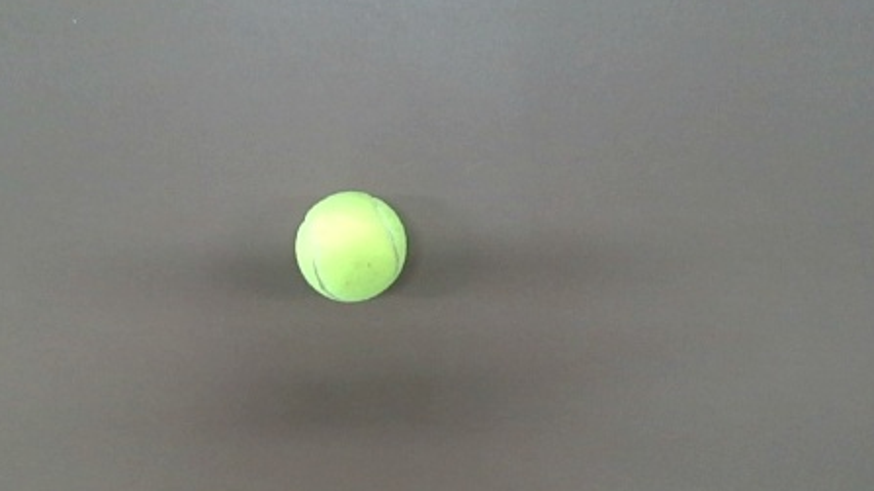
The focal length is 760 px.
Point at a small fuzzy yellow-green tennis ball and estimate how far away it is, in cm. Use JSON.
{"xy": [349, 239], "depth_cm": 43.8}
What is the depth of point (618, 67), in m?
0.447
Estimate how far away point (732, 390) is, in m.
0.497
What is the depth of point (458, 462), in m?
0.523
